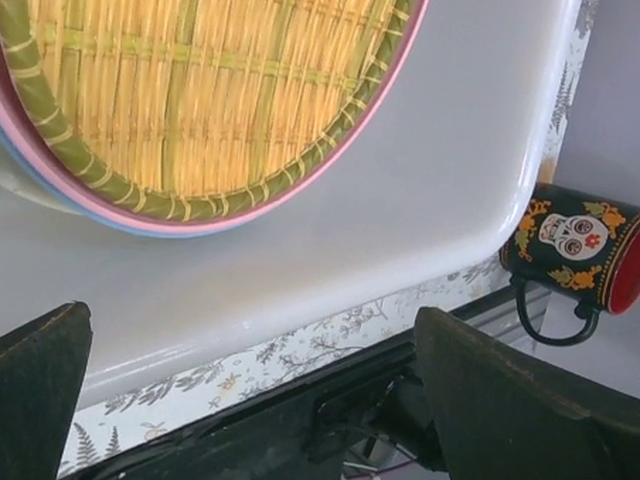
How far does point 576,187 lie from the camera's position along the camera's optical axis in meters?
0.649

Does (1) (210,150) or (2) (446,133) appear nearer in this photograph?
(1) (210,150)

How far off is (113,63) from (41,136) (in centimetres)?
3.4

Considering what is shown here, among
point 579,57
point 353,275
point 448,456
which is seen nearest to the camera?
point 448,456

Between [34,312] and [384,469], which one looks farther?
[384,469]

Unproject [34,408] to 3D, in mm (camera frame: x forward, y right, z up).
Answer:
(108, -59, -35)

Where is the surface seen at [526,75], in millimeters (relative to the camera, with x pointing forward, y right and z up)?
(294, 103, 83)

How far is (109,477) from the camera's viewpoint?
346 millimetres

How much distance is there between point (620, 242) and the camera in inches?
20.35

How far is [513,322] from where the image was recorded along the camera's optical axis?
2.259ft

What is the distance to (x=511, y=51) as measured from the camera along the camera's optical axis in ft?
0.970

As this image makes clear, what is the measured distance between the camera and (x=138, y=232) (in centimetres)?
20.4

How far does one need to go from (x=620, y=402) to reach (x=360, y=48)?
0.200m

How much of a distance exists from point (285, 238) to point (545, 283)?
405 millimetres

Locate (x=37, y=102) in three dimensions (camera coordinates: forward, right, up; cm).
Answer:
(15.3, -8.2, 4.0)

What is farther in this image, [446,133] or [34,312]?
[446,133]

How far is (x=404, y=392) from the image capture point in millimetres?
513

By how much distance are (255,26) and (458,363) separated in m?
0.154

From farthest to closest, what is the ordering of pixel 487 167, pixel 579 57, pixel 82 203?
pixel 579 57 > pixel 487 167 > pixel 82 203

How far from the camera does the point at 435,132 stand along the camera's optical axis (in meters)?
0.329

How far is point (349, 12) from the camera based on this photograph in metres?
0.240

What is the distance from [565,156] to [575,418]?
0.627 m

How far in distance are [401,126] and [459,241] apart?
85 millimetres
